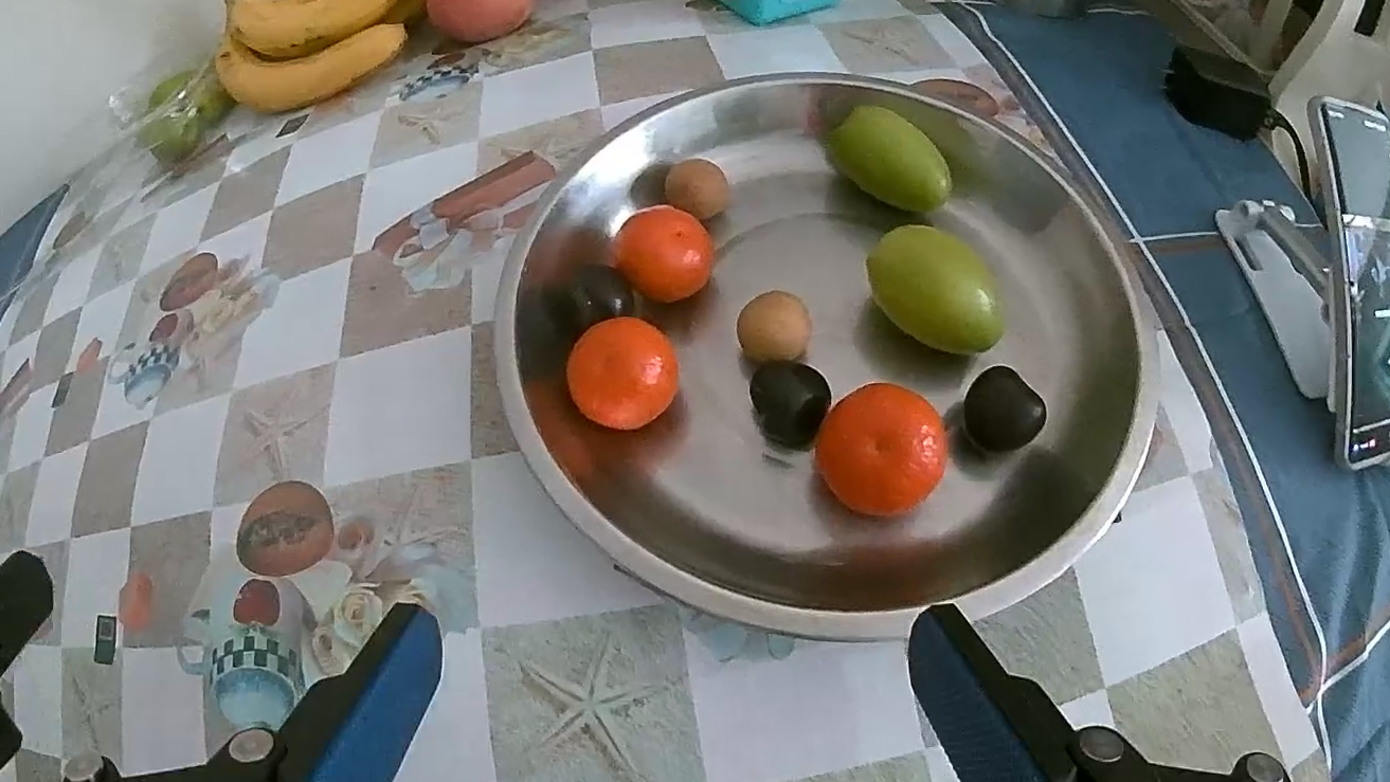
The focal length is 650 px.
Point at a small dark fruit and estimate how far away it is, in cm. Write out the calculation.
Pixel: (788, 393)
Opposite edges: (768, 438), (804, 364)
Size in the image = √((804 − 768)² + (438 − 364)²) = 82 px
True size ≈ 2.7 cm
Distance = focal length × true size ÷ size in the image = 650 × 2.7 ÷ 82 = 21.4 cm
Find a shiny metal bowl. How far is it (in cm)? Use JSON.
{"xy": [728, 522], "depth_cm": 20.8}
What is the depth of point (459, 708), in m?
0.194
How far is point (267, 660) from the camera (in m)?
0.207
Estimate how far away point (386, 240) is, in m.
0.287
